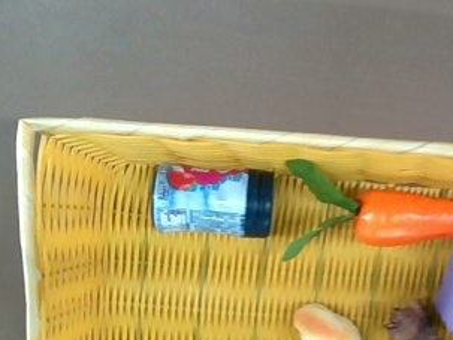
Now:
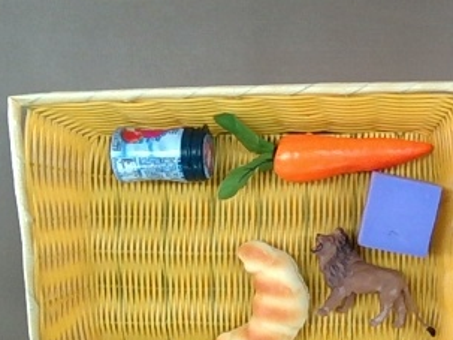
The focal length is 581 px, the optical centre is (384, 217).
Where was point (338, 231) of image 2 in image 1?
[417, 304]
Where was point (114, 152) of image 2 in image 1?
[159, 200]
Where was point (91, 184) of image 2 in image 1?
[112, 223]
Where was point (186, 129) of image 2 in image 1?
[250, 175]
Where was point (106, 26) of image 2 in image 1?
[145, 20]
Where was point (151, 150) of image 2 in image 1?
[207, 201]
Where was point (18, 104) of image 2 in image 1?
[32, 129]
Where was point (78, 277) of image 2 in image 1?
[89, 336]
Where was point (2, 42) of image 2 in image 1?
out of view
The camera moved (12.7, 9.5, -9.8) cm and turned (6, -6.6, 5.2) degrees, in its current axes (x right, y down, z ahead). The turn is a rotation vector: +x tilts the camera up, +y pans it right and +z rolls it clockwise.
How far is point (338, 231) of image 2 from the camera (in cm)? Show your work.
Same point in image 1: (417, 304)
Lens distortion: small
Corrected for the turn = (417, 304) rotated by (-6, 6.6, -5.2) degrees = (497, 363)
Shift in x = 497 - 338 = 159 px
Pixels from centre = 497 - 384 = 113 px
Depth = (focal length * move right - pixels from centre * move ahead) / shift = (581 * 12.7 - 113 * (-9.8)) / 159 = (7378.7 - (-1107.4)) / 159 = 8486.1 / 159 = 53.4 cm
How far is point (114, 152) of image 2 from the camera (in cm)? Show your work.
Same point in image 1: (159, 200)
Lens distortion: small
Corrected for the turn = (159, 200) rotated by (-6, 6.6, -5.2) degrees = (234, 277)
Shift in y = 277 - 152 = 125 px
Pixels from centre = 277 - 217 = 60 px
Depth = (focal length * move down - pixels from centre * move ahead) / shift = (581 * 9.5 - 60 * (-9.8)) / 125 = (5519.5 - (-588)) / 125 = 6107.5 / 125 = 48.9 cm
